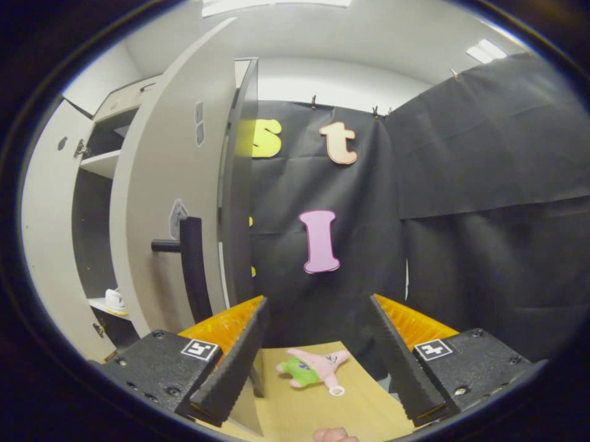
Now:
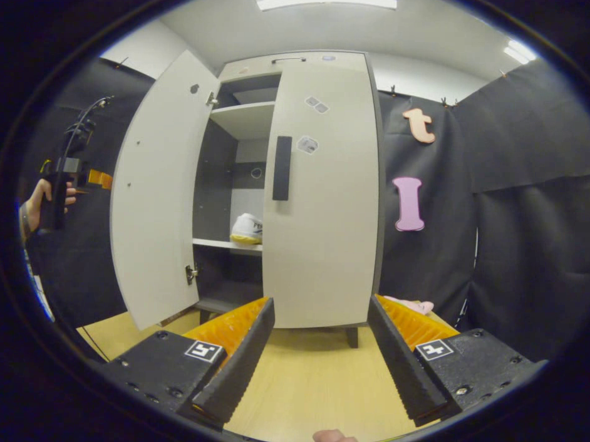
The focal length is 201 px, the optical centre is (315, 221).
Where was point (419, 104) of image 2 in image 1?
[343, 116]
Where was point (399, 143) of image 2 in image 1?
[312, 167]
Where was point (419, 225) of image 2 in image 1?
[334, 264]
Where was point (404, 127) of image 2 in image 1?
[320, 146]
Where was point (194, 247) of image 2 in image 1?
[91, 307]
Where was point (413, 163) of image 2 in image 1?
[327, 191]
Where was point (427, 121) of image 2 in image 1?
[349, 136]
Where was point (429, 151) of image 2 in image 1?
[349, 173]
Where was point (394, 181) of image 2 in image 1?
[301, 216]
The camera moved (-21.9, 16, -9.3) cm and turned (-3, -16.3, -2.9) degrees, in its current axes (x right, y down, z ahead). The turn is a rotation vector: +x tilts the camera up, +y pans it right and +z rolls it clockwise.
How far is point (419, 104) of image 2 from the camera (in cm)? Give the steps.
Same point in image 1: (343, 116)
Lens distortion: too large to triangulate
Depth by eye ≈ 99.3 cm
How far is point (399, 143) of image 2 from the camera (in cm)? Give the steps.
Same point in image 1: (312, 167)
Lens distortion: too large to triangulate
Depth by eye ≈ 97.6 cm
